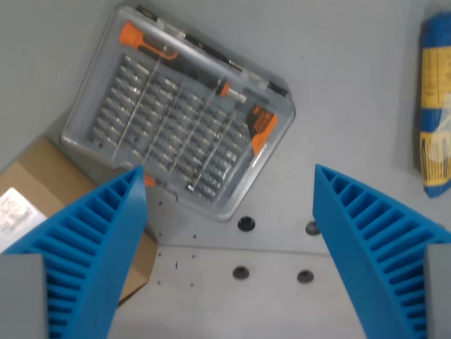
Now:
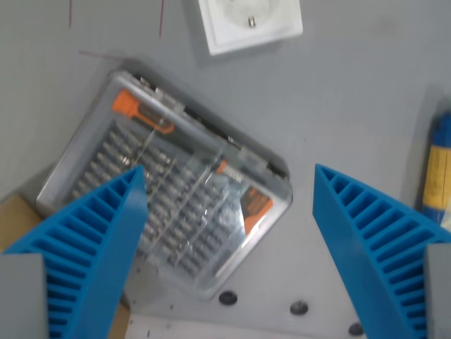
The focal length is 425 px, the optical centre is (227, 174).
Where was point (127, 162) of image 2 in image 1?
[137, 92]
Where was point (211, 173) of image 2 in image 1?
[216, 96]
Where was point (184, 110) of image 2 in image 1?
[186, 37]
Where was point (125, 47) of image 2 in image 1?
out of view
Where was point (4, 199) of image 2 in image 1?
[32, 143]
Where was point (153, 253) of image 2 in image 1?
[171, 181]
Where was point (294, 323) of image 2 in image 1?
[310, 243]
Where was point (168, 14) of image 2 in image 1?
out of view
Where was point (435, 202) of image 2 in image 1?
[432, 102]
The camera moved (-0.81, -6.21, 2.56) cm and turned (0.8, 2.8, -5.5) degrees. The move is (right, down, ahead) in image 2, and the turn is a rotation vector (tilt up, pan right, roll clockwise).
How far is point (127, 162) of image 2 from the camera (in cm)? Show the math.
In image 1: (137, 92)
Lens distortion: small
Without the rotation = (137, 92) rotated by (-0.8, -2.8, 5.5) degrees = (123, 88)
Shift in y = 88 - 162 = -74 px
Pixels from centre = 88 - 174 = -86 px
Depth = (focal length * move down - pixels from centre * move ahead) / shift = (425 * (-6.21) - (-86) * 2.56) / (-74) = (-2639.25 - (-220.16)) / (-74) = -2419.09 / (-74) = 32.7 cm
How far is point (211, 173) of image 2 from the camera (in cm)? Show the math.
In image 1: (216, 96)
Lens distortion: small
Without the rotation = (216, 96) rotated by (-0.8, -2.8, 5.5) degrees = (203, 100)
Shift in y = 100 - 173 = -73 px
Pixels from centre = 100 - 174 = -74 px
Depth = (focal length * move down - pixels from centre * move ahead) / shift = (425 * (-6.21) - (-74) * 2.56) / (-73) = (-2639.25 - (-189.44)) / (-73) = -2449.81 / (-73) = 33.6 cm
